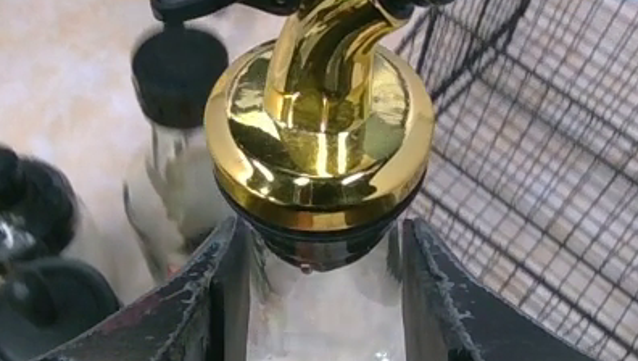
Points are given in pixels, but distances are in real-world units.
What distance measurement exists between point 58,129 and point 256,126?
439mm

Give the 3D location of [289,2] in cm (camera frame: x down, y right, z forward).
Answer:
(-2.3, -0.4, 8.9)

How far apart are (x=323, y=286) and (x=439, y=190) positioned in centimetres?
37.1

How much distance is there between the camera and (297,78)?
0.10m

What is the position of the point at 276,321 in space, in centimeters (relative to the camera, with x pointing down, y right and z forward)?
(2.7, -0.8, 13.7)

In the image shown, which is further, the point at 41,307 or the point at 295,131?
the point at 41,307

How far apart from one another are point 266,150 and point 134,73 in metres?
0.14

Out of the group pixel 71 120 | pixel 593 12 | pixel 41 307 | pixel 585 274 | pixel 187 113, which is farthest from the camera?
pixel 593 12

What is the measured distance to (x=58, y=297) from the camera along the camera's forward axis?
1.053 feet

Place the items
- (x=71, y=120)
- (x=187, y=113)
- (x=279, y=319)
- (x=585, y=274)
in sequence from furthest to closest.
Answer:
(x=71, y=120) > (x=585, y=274) > (x=187, y=113) > (x=279, y=319)

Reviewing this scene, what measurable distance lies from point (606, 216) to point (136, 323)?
45.8 cm

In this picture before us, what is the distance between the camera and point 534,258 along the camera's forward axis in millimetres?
471

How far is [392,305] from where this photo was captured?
0.14 metres

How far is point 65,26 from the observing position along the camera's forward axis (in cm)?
55.2

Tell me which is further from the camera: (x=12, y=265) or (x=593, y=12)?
(x=593, y=12)

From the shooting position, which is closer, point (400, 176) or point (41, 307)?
point (400, 176)

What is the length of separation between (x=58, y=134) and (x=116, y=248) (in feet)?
0.34

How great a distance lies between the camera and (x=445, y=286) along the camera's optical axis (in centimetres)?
10.4

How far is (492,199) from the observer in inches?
19.32

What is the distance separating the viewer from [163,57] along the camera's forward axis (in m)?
0.23

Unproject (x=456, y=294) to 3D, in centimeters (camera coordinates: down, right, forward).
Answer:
(1.6, 2.0, 10.1)

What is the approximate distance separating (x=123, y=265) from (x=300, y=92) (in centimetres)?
38.4

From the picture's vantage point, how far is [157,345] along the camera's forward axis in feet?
0.27
